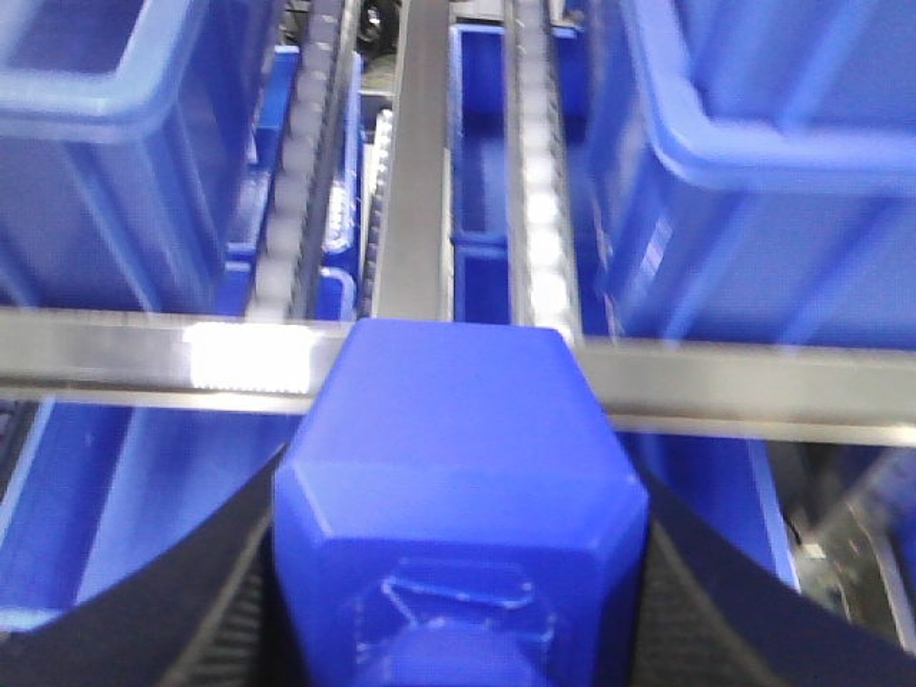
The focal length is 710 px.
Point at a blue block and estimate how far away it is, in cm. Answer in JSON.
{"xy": [468, 508], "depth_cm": 8.3}
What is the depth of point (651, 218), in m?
0.354
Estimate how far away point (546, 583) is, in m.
0.081
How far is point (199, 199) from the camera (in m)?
0.384
